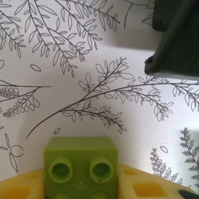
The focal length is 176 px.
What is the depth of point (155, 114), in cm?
9.2
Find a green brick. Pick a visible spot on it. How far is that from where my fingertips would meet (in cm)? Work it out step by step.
Where the fingertips would meet: at (80, 172), depth ≈ 9.4 cm
Green brick: at (80, 173), depth ≈ 7.4 cm
Ahead = object depth − fingertip depth = 7.4 − 9.4 = -2.0 cm
Right of the fingertips ≈ 0.0 cm
Down from the fingertips ≈ -0.7 cm
Distance = √(ahead² + right² + down²) = √((-2.0)² + 0.0² + (-0.7)²) = 2.1 cm
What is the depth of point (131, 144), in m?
0.093
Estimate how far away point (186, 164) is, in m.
0.095
